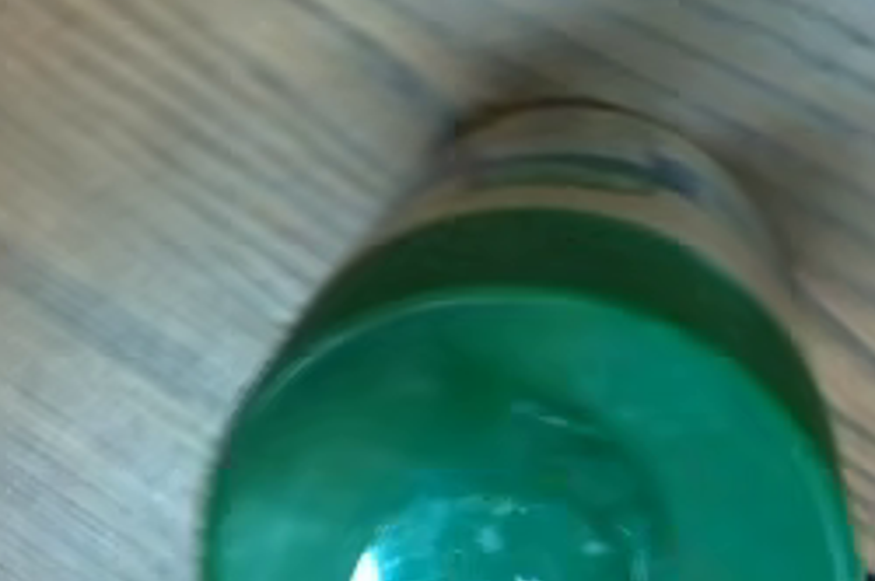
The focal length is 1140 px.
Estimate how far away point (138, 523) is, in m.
0.22
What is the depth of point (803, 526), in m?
0.10
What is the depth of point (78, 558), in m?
0.22
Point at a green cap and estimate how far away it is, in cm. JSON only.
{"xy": [537, 565], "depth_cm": 10.1}
